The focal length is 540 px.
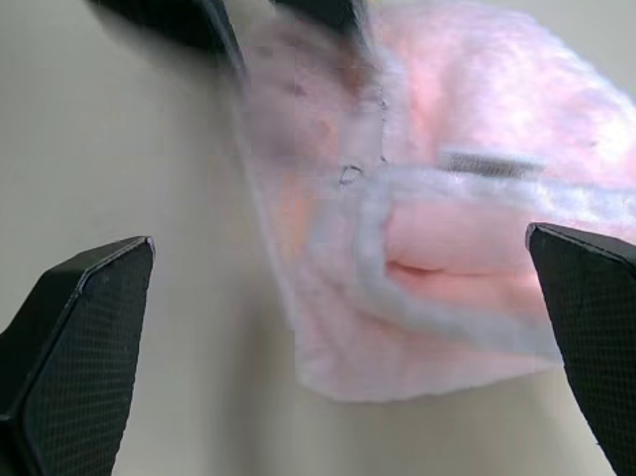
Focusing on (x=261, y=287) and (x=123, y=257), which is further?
(x=261, y=287)

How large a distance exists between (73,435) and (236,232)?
0.125m

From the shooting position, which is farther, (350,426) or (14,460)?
(350,426)

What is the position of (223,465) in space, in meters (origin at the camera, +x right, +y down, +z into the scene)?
(-0.025, 0.061, 0.144)

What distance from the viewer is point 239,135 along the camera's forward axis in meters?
0.210

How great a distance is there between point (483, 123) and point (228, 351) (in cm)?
10.0

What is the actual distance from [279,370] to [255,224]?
54mm

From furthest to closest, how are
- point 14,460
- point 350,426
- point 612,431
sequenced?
point 350,426 > point 612,431 > point 14,460

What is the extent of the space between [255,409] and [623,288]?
107mm

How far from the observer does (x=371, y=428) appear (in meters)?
0.159

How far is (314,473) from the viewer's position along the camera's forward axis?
150mm

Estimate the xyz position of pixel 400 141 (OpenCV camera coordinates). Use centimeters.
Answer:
(2.4, -2.8, 15.6)

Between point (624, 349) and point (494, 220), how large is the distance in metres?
0.043

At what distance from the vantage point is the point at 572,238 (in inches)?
3.60

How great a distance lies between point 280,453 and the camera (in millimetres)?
150

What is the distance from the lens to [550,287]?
9.7cm

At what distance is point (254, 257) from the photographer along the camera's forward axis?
0.183 m

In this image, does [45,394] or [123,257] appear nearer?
[45,394]

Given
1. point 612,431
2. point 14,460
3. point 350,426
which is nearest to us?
point 14,460

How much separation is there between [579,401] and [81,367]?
0.247 ft

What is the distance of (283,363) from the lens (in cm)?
16.4

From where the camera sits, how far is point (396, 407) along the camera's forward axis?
6.40 inches

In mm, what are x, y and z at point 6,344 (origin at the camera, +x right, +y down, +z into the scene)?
(-37, 13, 62)
